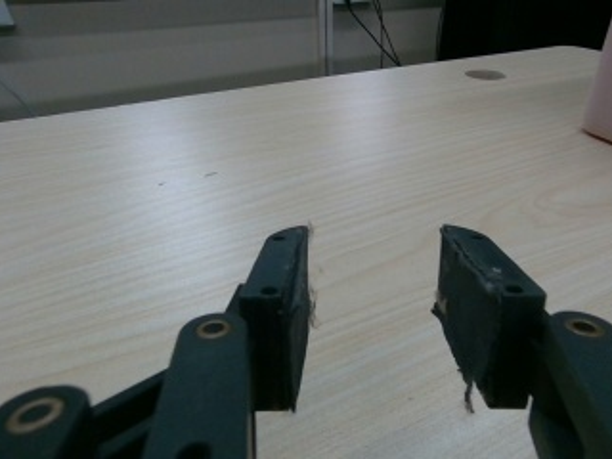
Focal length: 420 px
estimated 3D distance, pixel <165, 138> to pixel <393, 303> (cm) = 24
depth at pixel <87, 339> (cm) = 17
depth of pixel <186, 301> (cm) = 18
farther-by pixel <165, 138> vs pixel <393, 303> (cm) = 16
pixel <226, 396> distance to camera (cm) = 5
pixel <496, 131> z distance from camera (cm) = 35
